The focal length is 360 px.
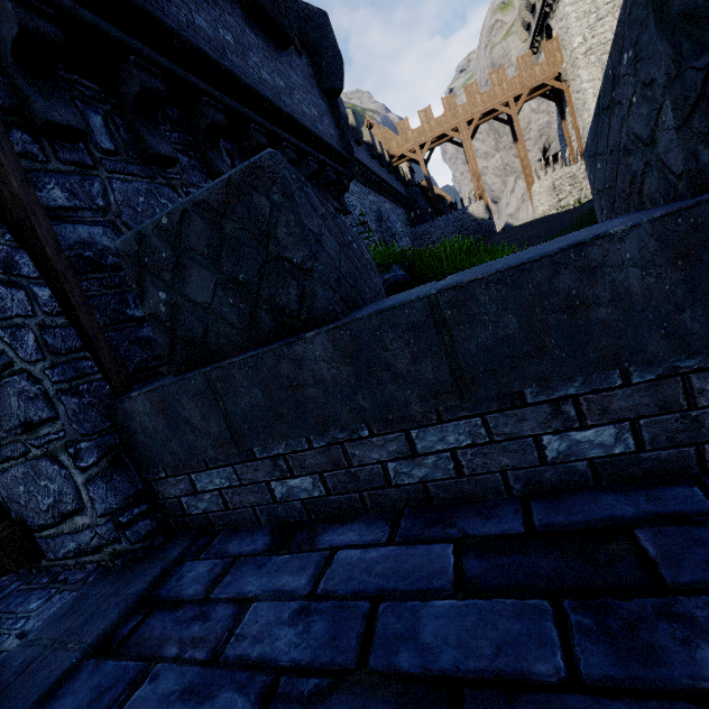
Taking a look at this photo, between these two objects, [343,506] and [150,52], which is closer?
[343,506]

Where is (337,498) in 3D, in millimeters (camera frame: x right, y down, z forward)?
(-99, 823, 2044)

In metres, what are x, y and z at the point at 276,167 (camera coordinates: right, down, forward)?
(-0.42, -1.00, 1.92)

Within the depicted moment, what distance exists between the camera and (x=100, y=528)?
230 centimetres

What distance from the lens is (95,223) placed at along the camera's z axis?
9.75 ft

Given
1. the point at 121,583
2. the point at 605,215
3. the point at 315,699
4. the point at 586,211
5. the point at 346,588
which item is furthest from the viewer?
the point at 586,211

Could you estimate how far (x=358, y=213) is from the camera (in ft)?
55.9

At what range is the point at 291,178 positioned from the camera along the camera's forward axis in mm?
1978

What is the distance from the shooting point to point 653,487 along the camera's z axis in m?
1.46

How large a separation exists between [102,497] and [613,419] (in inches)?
114

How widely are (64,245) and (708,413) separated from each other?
392cm

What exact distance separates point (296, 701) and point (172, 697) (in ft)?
1.72

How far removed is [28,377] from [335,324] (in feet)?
6.28

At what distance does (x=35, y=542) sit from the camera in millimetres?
2542

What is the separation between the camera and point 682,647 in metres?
0.94

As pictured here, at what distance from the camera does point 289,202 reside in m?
1.95

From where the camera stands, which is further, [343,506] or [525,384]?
[343,506]

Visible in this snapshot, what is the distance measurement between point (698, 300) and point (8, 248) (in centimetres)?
349

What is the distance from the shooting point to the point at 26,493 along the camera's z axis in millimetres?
2413

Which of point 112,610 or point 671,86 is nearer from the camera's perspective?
point 671,86

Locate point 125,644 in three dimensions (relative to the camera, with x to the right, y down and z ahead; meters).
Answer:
(-1.09, 1.38, 1.71)

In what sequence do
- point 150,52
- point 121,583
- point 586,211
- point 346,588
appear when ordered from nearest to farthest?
point 346,588 → point 121,583 → point 150,52 → point 586,211

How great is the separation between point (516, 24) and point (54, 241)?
45.9 meters
